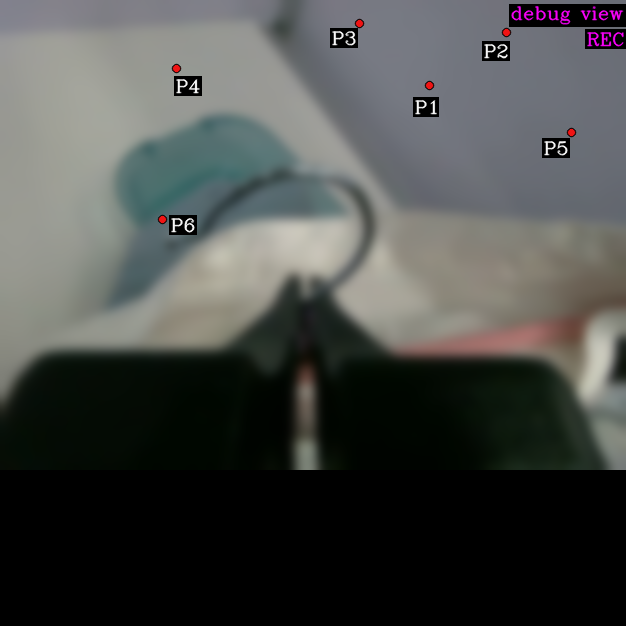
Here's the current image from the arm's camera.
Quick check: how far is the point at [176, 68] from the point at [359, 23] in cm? 36.9 cm.
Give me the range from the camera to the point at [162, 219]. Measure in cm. 43.3 cm.
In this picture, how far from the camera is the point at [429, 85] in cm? 69.7 cm.
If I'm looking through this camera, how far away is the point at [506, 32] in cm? 57.1 cm.
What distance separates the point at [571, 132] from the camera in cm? 55.6 cm.
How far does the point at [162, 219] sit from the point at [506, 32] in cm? 56.3 cm.
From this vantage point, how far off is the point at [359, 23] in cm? 75.8 cm.
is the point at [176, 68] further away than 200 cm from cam No.
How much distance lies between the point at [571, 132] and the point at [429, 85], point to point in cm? 25.2 cm.
